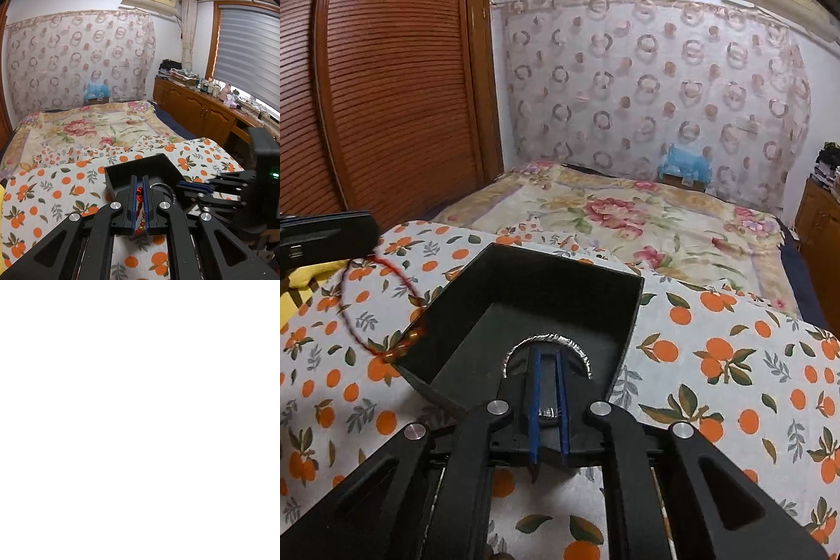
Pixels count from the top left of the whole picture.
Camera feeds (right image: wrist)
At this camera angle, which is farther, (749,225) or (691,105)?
(691,105)

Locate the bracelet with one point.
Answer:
(384,302)

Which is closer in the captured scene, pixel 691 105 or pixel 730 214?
pixel 730 214

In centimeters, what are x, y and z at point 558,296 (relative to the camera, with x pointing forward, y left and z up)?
(21.4, 0.1, -1.3)

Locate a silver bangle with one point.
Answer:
(548, 338)

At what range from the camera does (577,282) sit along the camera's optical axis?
0.20 meters

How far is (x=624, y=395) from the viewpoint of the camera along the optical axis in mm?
171

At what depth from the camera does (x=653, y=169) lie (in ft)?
5.81

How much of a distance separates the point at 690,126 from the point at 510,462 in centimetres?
202.6

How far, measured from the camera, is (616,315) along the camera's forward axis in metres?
0.20

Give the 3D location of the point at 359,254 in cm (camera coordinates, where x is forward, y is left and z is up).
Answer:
(8.5, 8.1, 1.1)

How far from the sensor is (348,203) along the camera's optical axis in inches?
25.01

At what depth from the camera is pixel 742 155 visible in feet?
4.53

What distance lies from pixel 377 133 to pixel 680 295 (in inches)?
38.92

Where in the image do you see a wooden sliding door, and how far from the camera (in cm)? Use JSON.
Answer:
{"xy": [354, 107], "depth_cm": 51.6}

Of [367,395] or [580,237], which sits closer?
[367,395]

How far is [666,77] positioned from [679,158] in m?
0.60

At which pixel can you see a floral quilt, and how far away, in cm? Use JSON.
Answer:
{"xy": [612, 214], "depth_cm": 98.3}

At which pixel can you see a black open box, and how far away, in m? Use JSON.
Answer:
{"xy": [548, 297], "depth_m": 0.218}

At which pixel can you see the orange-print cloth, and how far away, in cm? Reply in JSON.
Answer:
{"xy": [742, 365], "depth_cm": 17.8}

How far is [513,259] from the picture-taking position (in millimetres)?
212

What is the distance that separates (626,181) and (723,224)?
0.52 m

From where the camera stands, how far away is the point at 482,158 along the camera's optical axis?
1.23 metres
